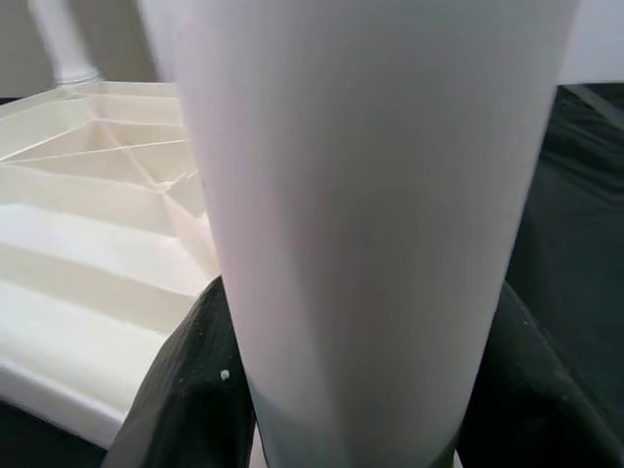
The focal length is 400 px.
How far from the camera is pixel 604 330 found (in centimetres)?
18.0

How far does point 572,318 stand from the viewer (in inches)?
7.39

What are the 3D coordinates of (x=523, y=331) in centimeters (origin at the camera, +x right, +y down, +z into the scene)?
(3.2, 1.6, 6.0)

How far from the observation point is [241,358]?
6.2cm

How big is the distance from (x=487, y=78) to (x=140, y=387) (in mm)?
64

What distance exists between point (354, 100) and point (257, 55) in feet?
0.04

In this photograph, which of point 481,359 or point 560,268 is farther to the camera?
point 560,268

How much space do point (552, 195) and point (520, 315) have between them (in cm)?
28.2

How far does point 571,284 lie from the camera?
8.27 inches

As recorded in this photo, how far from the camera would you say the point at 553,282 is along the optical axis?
213mm

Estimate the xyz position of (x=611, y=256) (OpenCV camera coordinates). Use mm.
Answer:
(176, 16, 229)

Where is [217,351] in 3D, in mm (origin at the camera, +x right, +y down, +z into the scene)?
(-14, 19, 60)

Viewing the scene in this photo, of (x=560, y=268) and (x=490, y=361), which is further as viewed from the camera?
(x=560, y=268)

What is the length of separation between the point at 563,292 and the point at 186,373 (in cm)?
21.0

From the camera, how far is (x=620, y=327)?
181mm

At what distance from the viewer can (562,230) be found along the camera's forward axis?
0.844 feet

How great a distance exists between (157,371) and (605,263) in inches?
9.89

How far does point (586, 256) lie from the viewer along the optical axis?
23.1 centimetres

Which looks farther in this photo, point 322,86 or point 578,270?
point 578,270

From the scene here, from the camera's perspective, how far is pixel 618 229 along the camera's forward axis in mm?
254

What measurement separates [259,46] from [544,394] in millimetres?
59
